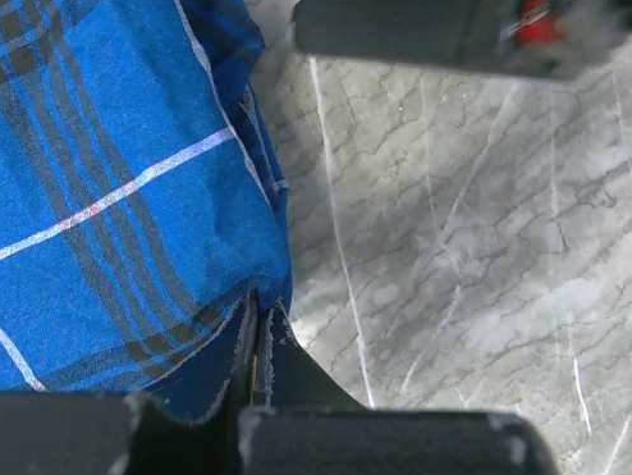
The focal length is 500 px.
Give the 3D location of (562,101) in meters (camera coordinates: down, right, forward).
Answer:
(-0.045, 0.081, 0.171)

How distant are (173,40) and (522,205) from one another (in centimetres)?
13.0

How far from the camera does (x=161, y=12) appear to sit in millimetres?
157

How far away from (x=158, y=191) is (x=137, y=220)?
0.052 ft

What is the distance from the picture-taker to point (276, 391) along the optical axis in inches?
3.16

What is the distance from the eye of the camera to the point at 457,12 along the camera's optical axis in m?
0.136

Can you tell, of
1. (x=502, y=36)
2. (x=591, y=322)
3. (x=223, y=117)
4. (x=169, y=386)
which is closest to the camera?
(x=169, y=386)

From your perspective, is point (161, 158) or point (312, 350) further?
point (312, 350)

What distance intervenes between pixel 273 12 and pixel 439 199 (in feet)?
0.282

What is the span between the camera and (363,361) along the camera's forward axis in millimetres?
192

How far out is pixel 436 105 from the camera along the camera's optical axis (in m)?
0.173

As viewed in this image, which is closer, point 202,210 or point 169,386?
point 169,386

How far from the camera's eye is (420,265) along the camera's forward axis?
0.603 feet

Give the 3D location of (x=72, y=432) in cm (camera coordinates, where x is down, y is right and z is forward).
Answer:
(1.3, -1.6, 3.1)

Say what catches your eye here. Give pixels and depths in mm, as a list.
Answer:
- blue hem (196,362): 93 mm

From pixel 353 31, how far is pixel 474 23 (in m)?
0.036

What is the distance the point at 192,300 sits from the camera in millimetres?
178

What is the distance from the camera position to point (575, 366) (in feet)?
0.616
